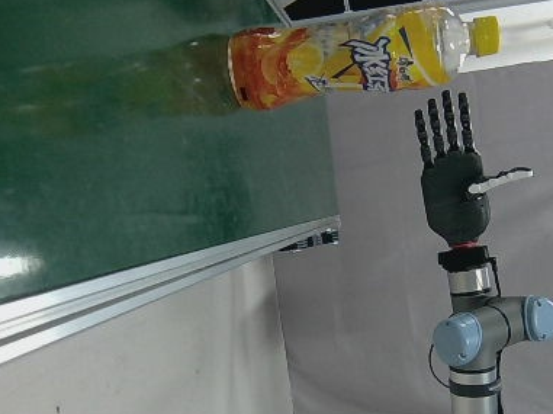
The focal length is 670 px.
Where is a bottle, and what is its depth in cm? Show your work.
Position in the image: (344, 63)
Endpoints: (358, 16), (368, 91)
Apparent size = √((368 − 358)² + (91 − 16)²) = 76 px
Physical size ≈ 6.0 cm
Distance = focal length × physical size ÷ apparent size = 670 × 6.0 ÷ 76 = 52.9 cm
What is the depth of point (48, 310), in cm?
23.9
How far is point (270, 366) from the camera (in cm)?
142.6
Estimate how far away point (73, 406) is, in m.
0.63
